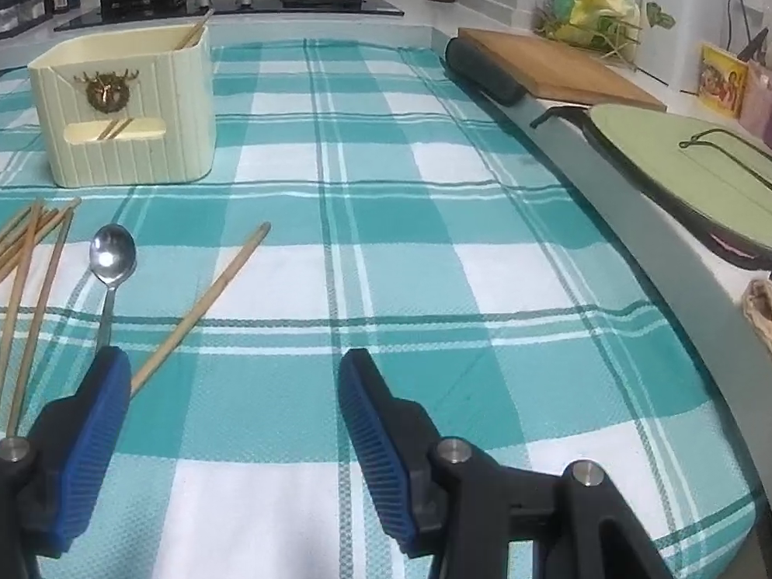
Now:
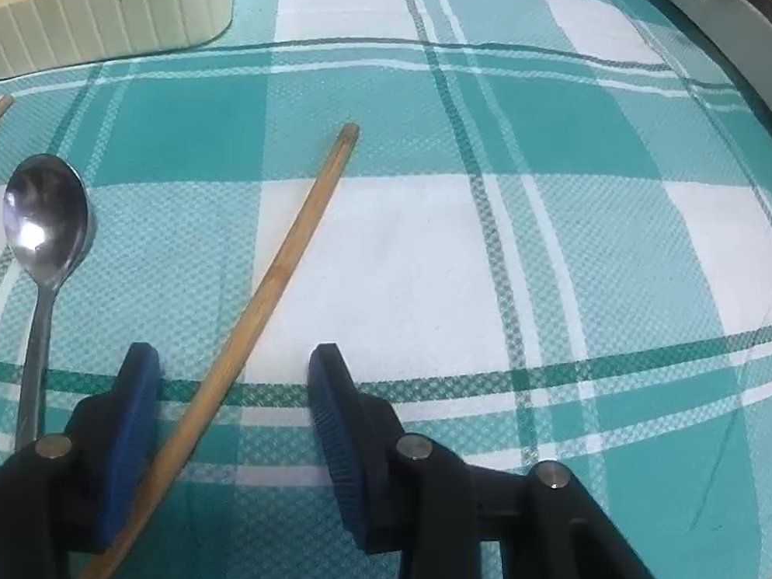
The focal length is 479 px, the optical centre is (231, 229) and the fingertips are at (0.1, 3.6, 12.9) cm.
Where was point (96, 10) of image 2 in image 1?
[136, 155]
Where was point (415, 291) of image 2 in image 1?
[286, 289]
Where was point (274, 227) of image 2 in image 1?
[223, 264]
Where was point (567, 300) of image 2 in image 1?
[365, 294]
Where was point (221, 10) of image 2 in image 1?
[206, 162]
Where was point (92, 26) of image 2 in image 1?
[132, 164]
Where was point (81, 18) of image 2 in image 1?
[126, 158]
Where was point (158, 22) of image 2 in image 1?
[170, 167]
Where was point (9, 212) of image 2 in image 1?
[95, 249]
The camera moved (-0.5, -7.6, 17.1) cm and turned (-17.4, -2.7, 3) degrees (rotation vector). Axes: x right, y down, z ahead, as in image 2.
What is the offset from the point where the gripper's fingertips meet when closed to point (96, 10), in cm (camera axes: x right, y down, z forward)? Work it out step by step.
In image 1: (136, 155)
Lens distortion: too large to triangulate
Depth by eye ≈ 21.7 cm
Right of the camera ≈ -6.8 cm
Down from the camera ≈ -11.0 cm
From the fingertips = (right, down, depth) − fingertips = (-6.8, -11.0, 21.7) − (0.1, 3.6, 12.9) = (-6.9, -14.6, 8.8) cm
Between the fingers? no
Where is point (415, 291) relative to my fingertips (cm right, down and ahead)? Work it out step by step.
In image 1: (286, 289)
Lens distortion: small
Without the rotation = (286, 289) rotated by (17.4, 2.7, -3) degrees = (309, 139)
Disparity in y = 139 − 291 = -152 px
Pixels from centre = 139 − 229 = -90 px
Depth = (focal length × move down − pixels from centre × move ahead) ÷ disparity = (479 × (-7.6) − (-90) × 17.1) ÷ (-152) = (-3640.4 − (-1539)) ÷ (-152) = -2101.4 ÷ (-152) = 13.8 cm
Right of the camera ≈ 5.6 cm
Down from the camera ≈ 1.9 cm
From the fingertips = (right, down, depth) − fingertips = (5.6, 1.9, 13.8) − (0.1, 3.6, 12.9) = (5.5, -1.7, 0.9) cm
Between the fingers? no
